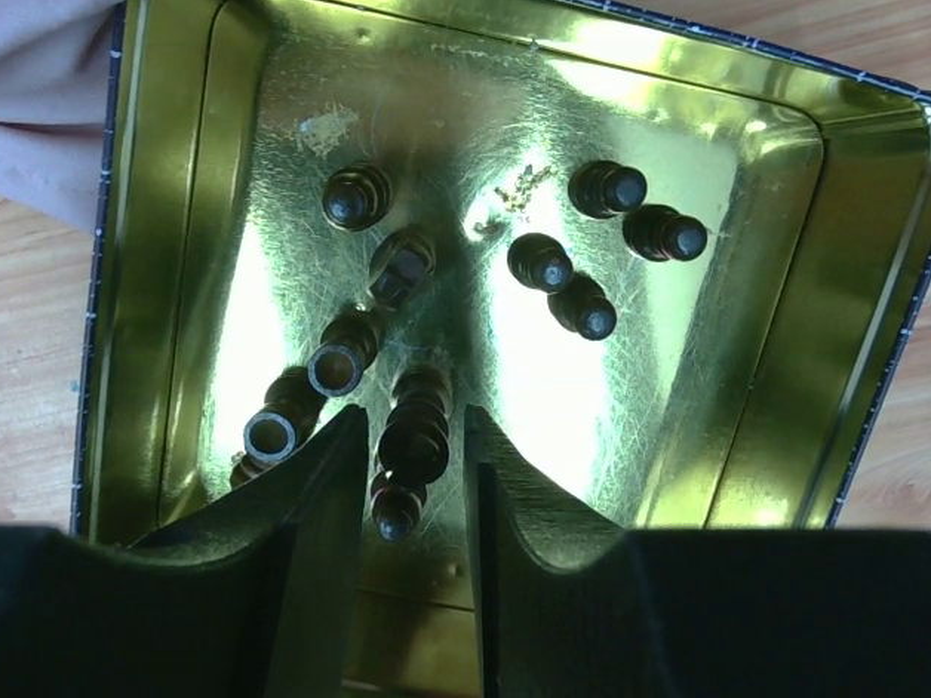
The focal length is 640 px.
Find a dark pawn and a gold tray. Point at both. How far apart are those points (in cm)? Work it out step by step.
Dark pawn: at (605, 185), depth: about 15.2 cm
Gold tray: at (693, 420), depth: about 19.5 cm
Difference across the image: about 7.2 cm
Depth difference = 19.5 - 15.2 = 4.3 cm
Straight-line distance = sqrt(difference across the image^2 + depth difference^2) = sqrt(7.2^2 + 4.3^2) = 8.4 cm
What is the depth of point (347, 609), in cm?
11.7
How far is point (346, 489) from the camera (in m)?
0.111
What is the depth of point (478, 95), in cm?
17.2
